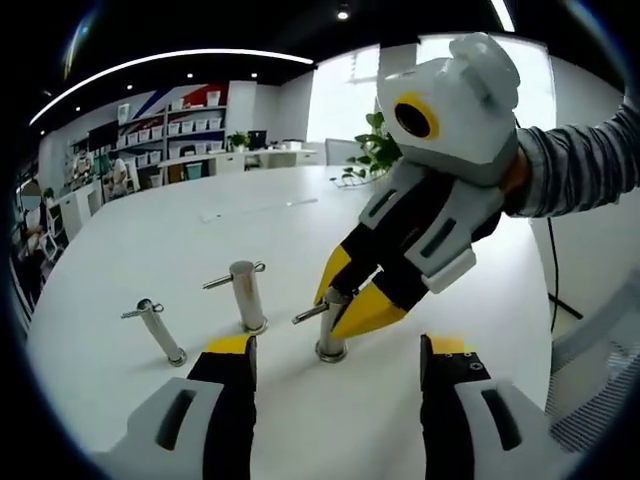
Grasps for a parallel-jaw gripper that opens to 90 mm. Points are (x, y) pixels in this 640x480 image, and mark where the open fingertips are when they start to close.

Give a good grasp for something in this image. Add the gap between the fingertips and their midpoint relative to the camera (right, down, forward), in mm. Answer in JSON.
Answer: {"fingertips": [[221, 292], [271, 309]], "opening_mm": 50, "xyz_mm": [-71, 44, 154]}

